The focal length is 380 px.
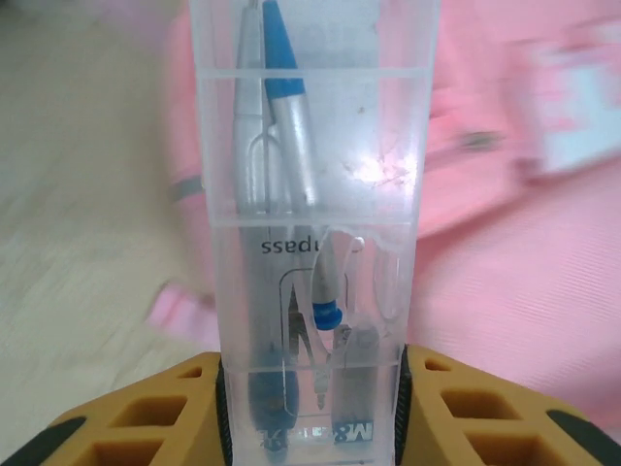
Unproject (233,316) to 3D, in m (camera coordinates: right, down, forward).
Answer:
(-0.014, 0.016, 0.073)

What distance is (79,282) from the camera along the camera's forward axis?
222mm

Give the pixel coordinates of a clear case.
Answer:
(315, 194)

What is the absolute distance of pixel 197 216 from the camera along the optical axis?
0.24m

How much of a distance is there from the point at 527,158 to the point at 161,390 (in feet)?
0.75

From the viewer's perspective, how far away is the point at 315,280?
7.2 cm

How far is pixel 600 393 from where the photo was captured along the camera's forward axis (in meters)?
0.21

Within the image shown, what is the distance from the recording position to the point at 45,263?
21.9 cm

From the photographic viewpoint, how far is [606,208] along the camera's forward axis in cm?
23.0

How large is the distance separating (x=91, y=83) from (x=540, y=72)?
0.28m

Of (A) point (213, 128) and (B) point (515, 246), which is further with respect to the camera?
(B) point (515, 246)

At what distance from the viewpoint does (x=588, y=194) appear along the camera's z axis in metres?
0.23

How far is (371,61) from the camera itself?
6.2cm

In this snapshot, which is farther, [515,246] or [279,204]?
[515,246]

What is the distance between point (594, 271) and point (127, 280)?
0.909 feet

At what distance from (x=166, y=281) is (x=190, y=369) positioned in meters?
0.17

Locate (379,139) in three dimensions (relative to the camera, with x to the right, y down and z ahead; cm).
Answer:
(1.2, -1.6, 6.4)

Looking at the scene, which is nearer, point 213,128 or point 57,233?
point 213,128
